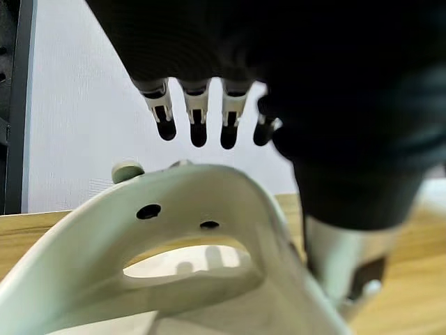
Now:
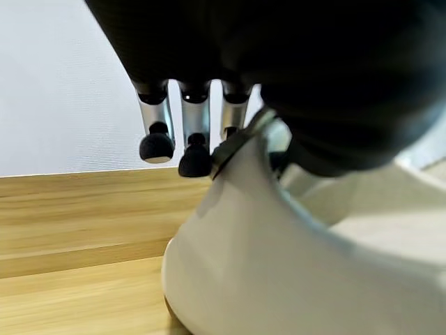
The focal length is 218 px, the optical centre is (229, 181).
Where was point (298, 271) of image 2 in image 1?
out of view
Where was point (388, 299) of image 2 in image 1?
out of view
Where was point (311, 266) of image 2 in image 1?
out of view
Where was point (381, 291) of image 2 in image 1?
out of view
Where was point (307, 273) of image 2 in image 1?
out of view
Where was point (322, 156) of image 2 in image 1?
on the gripper
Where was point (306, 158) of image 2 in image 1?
on the gripper
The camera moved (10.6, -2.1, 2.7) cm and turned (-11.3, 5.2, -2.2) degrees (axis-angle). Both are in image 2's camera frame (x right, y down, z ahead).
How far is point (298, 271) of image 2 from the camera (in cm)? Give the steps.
Match in image 1: out of view, so can't triangulate
Estimated depth ~ 6.1 cm
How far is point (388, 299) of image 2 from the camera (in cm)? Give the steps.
Match in image 1: out of view, so can't triangulate
Estimated depth ~ 5.9 cm
